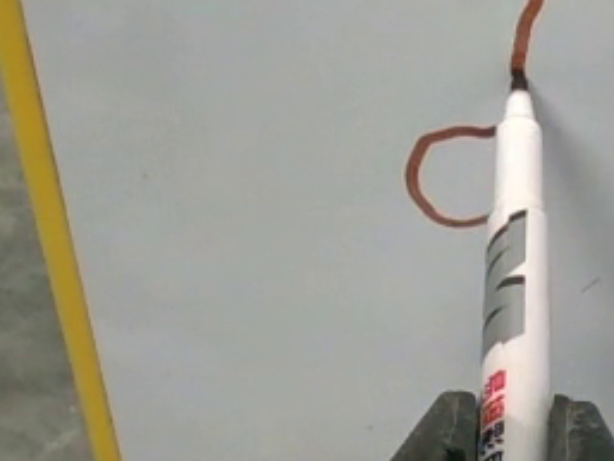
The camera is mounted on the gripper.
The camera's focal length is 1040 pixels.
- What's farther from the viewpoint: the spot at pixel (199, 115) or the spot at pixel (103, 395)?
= spot at pixel (103, 395)
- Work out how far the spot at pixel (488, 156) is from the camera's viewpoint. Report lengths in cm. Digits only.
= 20
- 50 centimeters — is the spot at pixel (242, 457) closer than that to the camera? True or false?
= true
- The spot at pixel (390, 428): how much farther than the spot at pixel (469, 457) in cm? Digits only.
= 13
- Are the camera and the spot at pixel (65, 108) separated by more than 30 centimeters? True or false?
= false
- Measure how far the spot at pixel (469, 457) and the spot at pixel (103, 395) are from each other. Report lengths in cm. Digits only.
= 15
